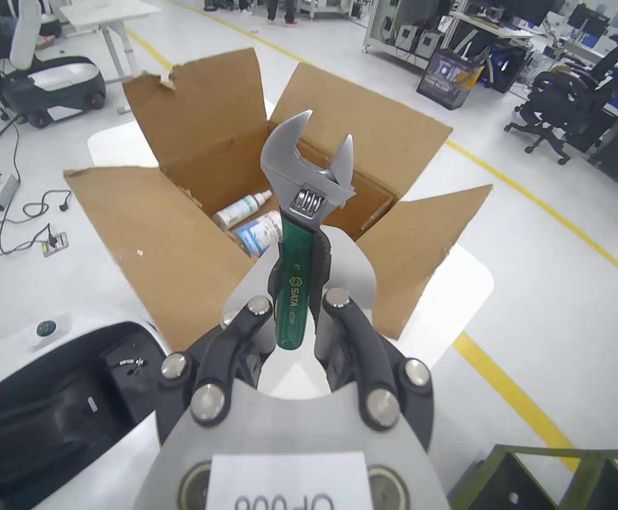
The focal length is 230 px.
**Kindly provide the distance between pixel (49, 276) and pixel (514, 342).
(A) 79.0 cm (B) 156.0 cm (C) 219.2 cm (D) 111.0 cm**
C

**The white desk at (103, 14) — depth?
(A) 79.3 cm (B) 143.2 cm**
B

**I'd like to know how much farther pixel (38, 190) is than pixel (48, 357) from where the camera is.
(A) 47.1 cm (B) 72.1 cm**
B

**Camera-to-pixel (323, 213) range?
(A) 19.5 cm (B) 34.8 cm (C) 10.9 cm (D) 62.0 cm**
C

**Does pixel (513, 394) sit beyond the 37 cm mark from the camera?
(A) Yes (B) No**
A

